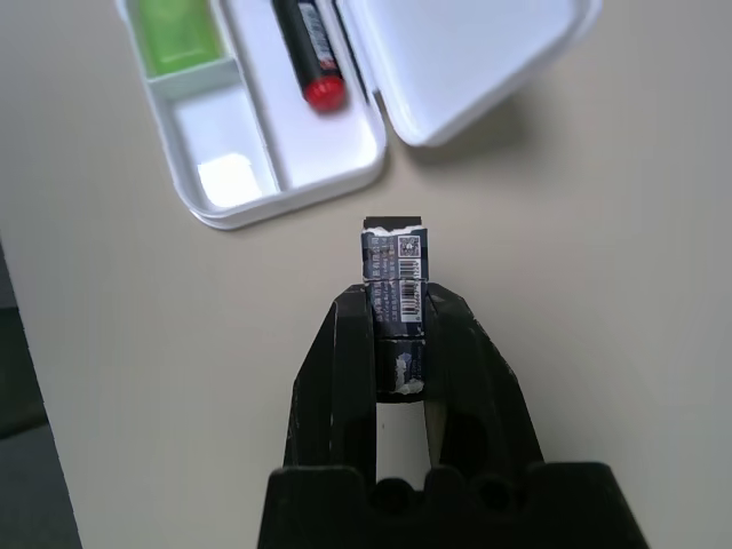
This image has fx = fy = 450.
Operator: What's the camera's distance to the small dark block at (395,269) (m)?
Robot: 0.112 m
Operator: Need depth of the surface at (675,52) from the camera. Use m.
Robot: 0.206 m
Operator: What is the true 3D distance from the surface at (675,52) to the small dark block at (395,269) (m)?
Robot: 0.194 m
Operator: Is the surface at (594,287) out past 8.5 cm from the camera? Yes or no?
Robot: yes
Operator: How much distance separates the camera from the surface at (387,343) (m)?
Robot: 0.111 m
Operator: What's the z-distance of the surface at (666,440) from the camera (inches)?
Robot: 7.3 in
